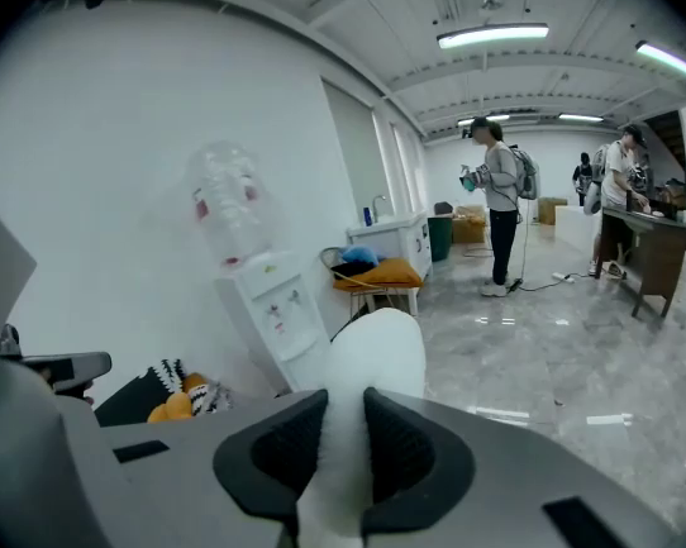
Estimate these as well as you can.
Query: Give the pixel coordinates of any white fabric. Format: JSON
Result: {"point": [374, 347]}
